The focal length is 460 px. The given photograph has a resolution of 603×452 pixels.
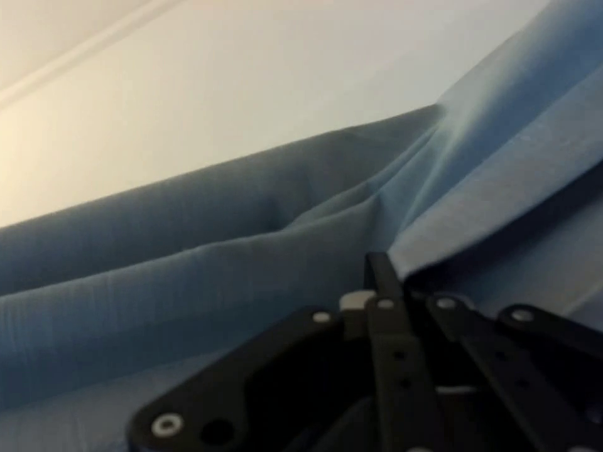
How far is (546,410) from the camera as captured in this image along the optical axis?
78 mm

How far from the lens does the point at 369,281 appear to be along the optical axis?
163 mm

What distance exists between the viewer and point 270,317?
196mm

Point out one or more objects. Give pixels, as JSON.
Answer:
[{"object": "curtain", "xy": [90, 302]}]

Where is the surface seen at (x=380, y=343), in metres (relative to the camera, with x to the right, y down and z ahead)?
(0.017, 0.026, 0.101)

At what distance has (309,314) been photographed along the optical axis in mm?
119

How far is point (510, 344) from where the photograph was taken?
100 millimetres

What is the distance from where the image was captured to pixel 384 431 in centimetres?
7.4

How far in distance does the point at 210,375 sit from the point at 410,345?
4.3 cm

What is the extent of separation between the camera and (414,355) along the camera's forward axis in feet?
0.315

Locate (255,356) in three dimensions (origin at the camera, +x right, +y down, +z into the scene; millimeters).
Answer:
(-10, 29, 103)

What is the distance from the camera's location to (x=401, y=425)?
0.075 m
